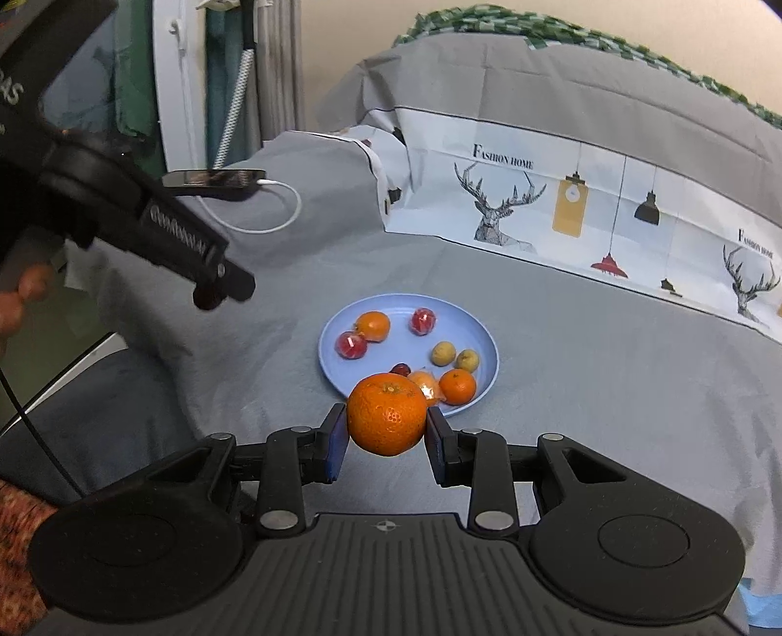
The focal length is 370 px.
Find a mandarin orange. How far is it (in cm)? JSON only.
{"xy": [385, 414], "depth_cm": 12.9}
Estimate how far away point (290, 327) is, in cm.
43.8
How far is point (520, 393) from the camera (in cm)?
38.3
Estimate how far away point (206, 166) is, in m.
0.938
